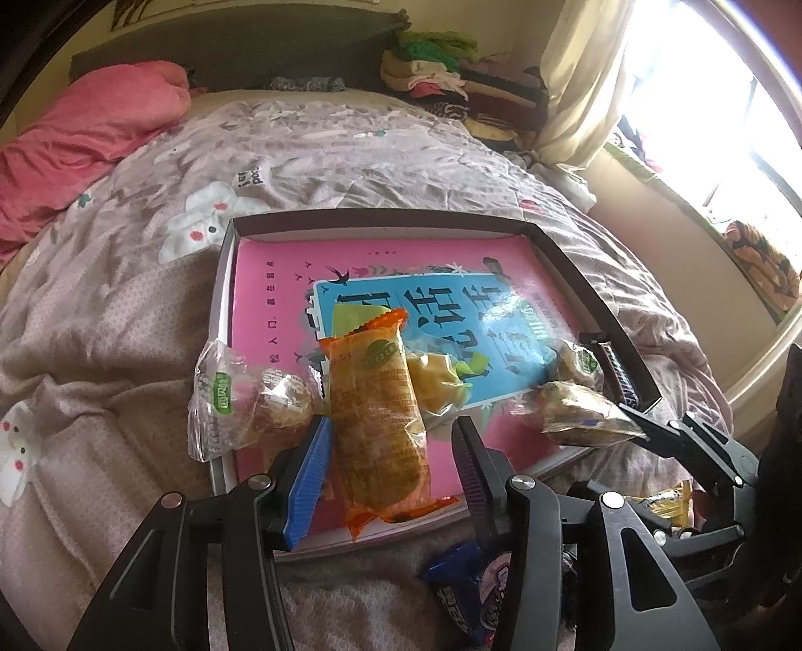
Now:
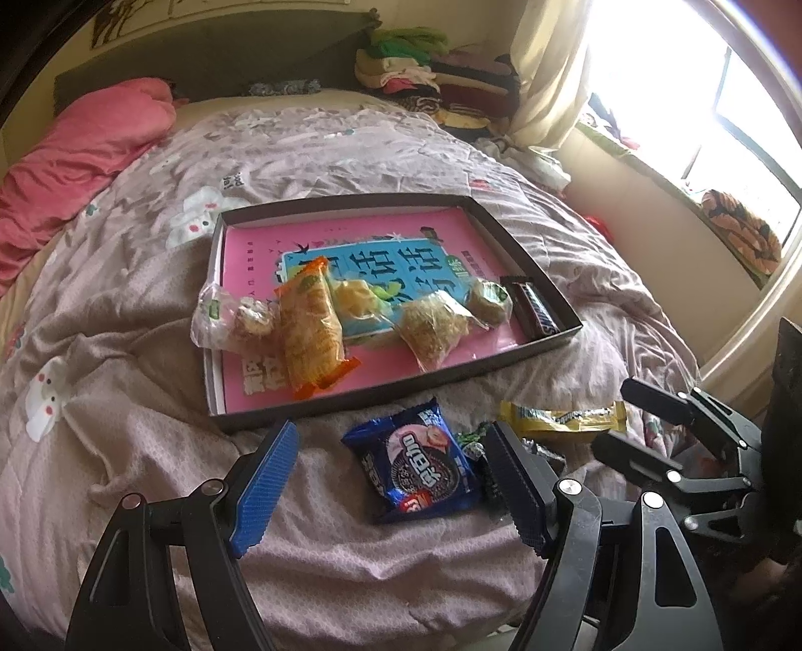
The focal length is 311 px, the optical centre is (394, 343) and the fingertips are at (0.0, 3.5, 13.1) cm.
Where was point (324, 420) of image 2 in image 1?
[392, 552]
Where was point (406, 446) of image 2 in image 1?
[499, 581]
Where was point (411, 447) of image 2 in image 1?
[504, 581]
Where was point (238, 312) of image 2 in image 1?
[260, 398]
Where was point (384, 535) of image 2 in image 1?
out of view
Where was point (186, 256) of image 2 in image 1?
[183, 276]
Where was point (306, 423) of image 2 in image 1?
[366, 556]
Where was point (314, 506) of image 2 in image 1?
[376, 645]
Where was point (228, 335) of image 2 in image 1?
[244, 429]
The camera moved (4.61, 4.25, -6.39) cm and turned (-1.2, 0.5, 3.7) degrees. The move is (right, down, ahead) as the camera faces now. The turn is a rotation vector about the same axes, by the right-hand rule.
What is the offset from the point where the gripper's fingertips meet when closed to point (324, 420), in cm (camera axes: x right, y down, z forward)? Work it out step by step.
Same point in image 1: (392, 552)
Lens distortion: too large to triangulate
Estimated depth: about 18.0 cm
Right of the camera: about -4.2 cm
Down from the camera: about 4.7 cm
From the fingertips = (right, down, depth) - fingertips = (-4.2, 4.7, 18.0) - (0.0, 3.5, 13.1) = (-4.2, 1.2, 4.9) cm
Is that point where the fingertips would close? no
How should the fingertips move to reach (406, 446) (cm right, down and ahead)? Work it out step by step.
Same point in image 1: (499, 581)
Lens distortion: too large to triangulate
Estimated depth: about 16.9 cm
Right of the camera: about 0.6 cm
Down from the camera: about 5.9 cm
From the fingertips = (right, down, depth) - fingertips = (0.6, 5.9, 16.9) - (0.0, 3.5, 13.1) = (0.6, 2.4, 3.8) cm
Is that point where the fingertips would close? no
